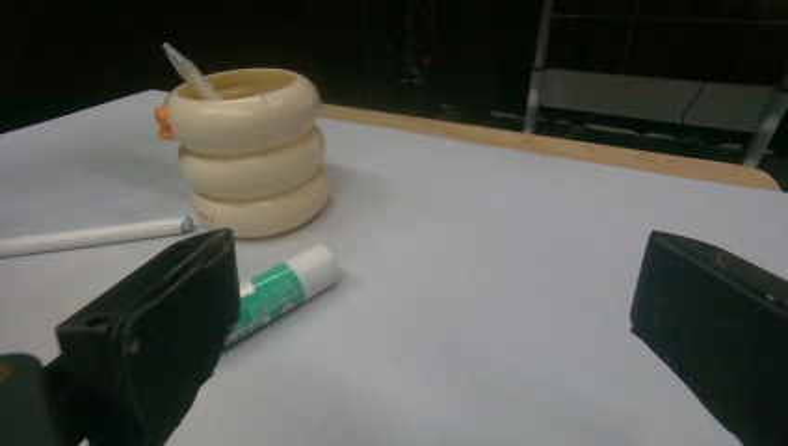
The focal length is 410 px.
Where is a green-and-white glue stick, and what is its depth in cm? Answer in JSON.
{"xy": [277, 290], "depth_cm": 21.6}
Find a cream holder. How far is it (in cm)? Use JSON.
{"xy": [248, 134], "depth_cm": 24.3}
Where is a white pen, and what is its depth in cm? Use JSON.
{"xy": [186, 69], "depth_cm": 27.0}
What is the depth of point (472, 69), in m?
1.83
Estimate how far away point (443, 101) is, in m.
2.05
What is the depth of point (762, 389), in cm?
6.2
